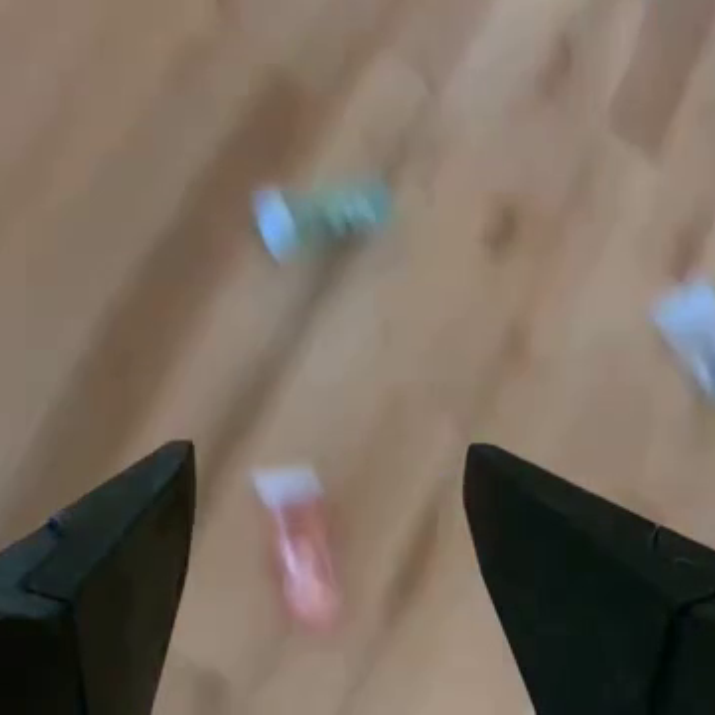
gripper translation to the white cap at 277,227	left 1.4 centimetres / up 1.1 centimetres / forward 21.5 centimetres
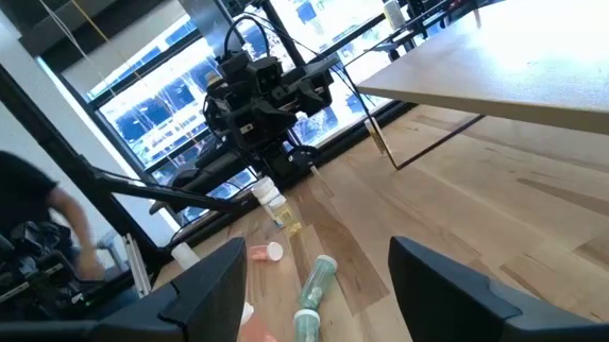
gripper translation to the white cap at 327,258	right 3.3 centimetres / down 16.1 centimetres / forward 25.8 centimetres
